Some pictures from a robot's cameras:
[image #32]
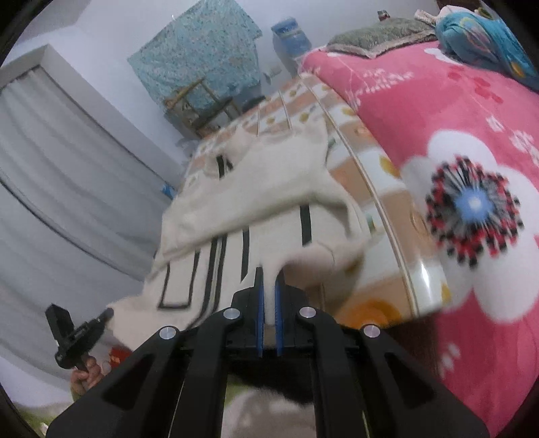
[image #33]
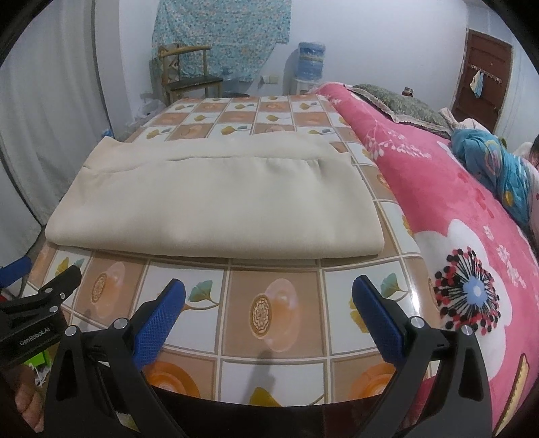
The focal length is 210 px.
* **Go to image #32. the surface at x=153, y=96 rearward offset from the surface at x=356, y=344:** 66.7in
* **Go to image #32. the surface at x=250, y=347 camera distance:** 2.6in
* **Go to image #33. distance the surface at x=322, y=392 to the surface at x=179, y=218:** 8.8in
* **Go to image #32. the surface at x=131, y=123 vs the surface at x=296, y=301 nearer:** the surface at x=296, y=301
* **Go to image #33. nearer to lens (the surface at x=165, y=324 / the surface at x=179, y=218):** the surface at x=165, y=324
